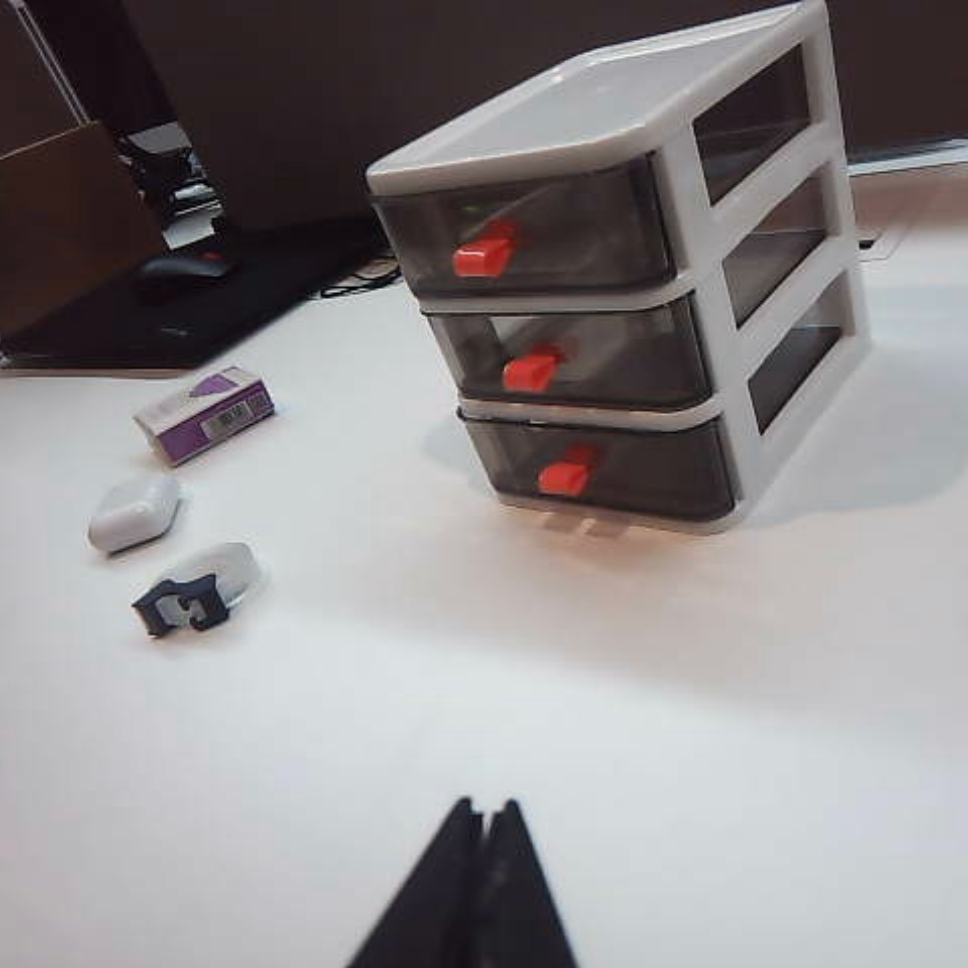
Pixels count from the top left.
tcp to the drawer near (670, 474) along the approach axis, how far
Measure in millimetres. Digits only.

243

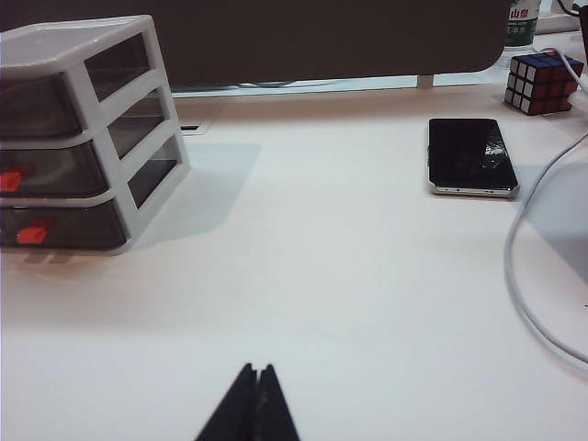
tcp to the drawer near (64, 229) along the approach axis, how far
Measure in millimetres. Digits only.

219

